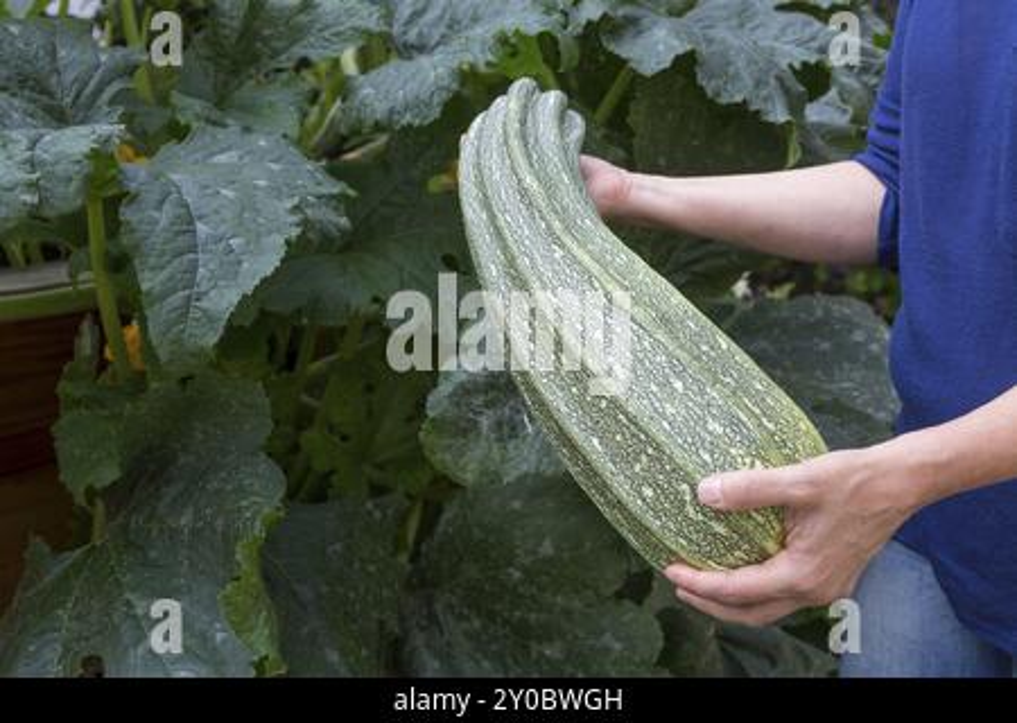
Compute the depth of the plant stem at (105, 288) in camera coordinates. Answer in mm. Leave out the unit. 1759
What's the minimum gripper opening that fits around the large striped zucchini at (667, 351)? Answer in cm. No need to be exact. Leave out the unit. 13
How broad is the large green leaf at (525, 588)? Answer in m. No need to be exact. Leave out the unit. 0.22
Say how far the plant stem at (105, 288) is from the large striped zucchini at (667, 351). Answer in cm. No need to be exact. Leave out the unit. 51
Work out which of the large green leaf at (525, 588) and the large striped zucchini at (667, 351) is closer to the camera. large striped zucchini
